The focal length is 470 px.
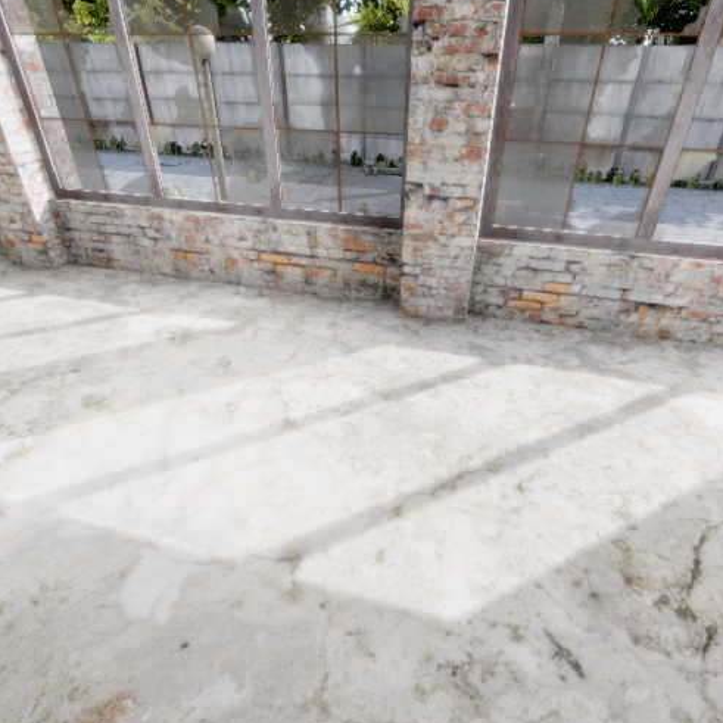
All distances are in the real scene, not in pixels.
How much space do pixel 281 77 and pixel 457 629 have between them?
19.8 meters

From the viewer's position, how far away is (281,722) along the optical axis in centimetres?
163

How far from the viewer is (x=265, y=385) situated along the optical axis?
342 cm

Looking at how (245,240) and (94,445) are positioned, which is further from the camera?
(245,240)

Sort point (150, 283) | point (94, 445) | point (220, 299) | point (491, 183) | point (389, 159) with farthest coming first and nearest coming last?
point (389, 159) → point (150, 283) → point (220, 299) → point (491, 183) → point (94, 445)

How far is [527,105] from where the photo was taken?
15.9 m

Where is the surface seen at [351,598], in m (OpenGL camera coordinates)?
(-0.04, -1.03, -2.01)

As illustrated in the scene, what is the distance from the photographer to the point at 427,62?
10.9 feet

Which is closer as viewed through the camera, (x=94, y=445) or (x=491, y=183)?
(x=94, y=445)

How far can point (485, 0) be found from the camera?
307 centimetres

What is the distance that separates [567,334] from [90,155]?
70.3ft

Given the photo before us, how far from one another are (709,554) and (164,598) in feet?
8.27

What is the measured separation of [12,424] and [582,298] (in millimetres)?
4321

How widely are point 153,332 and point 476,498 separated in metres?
3.06

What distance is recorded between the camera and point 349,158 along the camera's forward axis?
18.4m

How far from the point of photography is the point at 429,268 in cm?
406

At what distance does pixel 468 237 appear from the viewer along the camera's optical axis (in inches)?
151

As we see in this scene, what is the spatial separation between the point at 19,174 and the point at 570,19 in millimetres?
19203

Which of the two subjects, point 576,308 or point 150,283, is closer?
point 576,308

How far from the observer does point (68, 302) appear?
15.2 ft

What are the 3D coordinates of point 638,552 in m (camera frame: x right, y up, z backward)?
(1.33, -0.92, -2.19)

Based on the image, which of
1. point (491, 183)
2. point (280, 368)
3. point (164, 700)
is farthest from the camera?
point (491, 183)

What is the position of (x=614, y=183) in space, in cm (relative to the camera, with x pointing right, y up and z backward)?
(828, 579, -1534)
